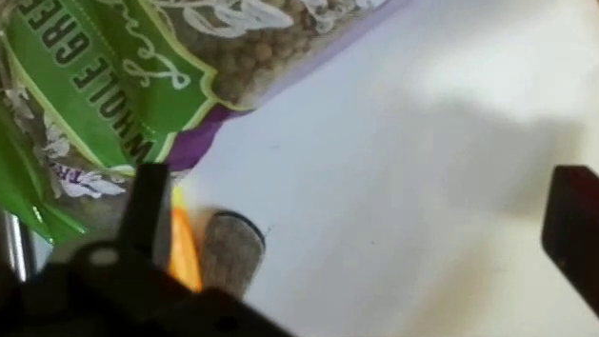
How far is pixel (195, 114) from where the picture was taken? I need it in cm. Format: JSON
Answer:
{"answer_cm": 22.5}
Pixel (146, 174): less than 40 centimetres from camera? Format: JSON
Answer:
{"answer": true}
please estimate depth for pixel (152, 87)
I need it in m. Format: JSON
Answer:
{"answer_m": 0.216}
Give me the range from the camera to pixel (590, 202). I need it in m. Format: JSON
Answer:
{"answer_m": 0.148}
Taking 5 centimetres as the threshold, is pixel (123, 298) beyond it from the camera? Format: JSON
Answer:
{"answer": true}
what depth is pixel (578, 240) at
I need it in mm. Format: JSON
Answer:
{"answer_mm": 154}
